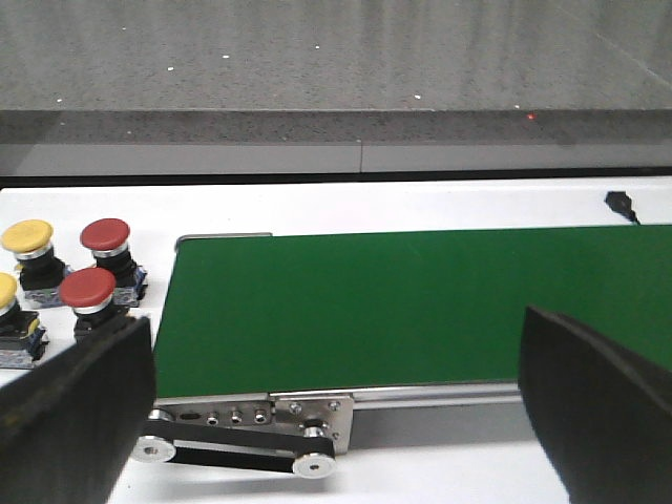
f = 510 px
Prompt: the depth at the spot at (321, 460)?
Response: Roughly 31.5 centimetres

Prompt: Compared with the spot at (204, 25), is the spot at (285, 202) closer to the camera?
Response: Yes

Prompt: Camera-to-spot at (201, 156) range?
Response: Roughly 59.2 centimetres

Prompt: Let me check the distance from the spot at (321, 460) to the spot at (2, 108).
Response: Roughly 48.3 centimetres

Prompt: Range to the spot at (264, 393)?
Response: Roughly 31.6 centimetres

